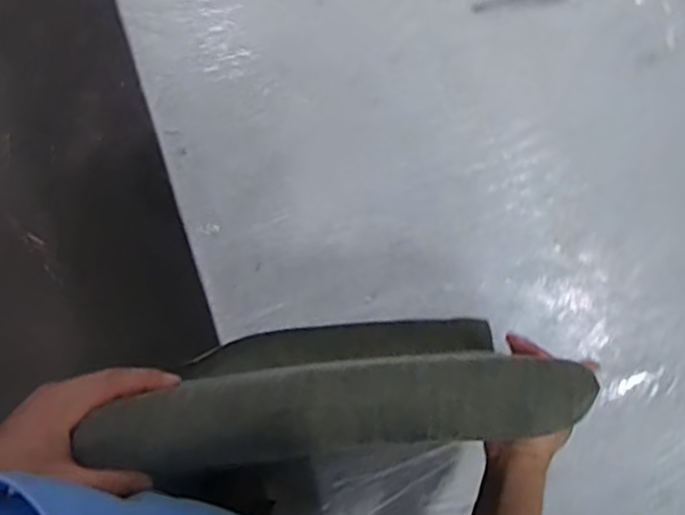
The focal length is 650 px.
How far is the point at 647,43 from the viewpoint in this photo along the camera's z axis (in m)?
1.01

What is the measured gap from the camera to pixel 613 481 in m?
0.84

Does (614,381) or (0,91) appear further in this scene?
(0,91)

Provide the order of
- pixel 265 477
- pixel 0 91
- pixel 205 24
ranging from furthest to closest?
pixel 0 91, pixel 205 24, pixel 265 477

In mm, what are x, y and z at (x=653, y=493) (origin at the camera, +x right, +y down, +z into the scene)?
(398, 302, 837)

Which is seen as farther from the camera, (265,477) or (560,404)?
(265,477)

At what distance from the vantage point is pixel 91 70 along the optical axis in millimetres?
1649

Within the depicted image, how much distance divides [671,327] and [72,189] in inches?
55.12

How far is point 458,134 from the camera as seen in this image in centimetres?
98.0

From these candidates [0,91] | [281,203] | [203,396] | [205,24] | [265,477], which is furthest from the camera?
[0,91]

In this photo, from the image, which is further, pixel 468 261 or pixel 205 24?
pixel 205 24

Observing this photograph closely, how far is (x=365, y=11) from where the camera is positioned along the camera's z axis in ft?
3.38

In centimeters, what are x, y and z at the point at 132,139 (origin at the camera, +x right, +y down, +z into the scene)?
(-54.0, -30.4, 168.0)

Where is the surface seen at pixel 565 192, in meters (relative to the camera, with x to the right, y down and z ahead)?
(0.327, -0.095, 0.957)

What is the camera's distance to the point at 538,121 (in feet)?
3.25

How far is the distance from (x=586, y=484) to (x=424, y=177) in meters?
0.47

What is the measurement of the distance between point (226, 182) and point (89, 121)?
0.89m

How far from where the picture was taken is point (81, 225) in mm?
1675

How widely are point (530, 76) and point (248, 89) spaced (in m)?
0.43

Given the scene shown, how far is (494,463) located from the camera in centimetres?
65.3

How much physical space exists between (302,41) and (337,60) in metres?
0.07

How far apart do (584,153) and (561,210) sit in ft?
0.32

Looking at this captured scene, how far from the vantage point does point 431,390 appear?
1.611 feet
